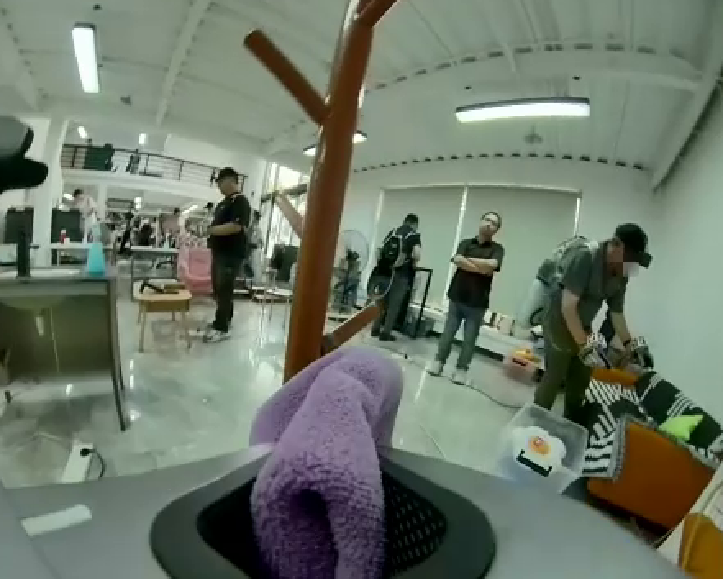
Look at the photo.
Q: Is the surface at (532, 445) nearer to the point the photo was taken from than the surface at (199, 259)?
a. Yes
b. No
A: a. Yes
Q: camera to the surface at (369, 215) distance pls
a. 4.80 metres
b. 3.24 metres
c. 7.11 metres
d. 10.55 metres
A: a. 4.80 metres
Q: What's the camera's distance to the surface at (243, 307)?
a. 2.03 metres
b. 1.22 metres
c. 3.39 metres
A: c. 3.39 metres
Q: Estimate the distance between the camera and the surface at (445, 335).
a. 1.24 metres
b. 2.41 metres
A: b. 2.41 metres
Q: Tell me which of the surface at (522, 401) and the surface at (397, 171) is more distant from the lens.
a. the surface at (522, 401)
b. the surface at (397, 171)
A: b. the surface at (397, 171)
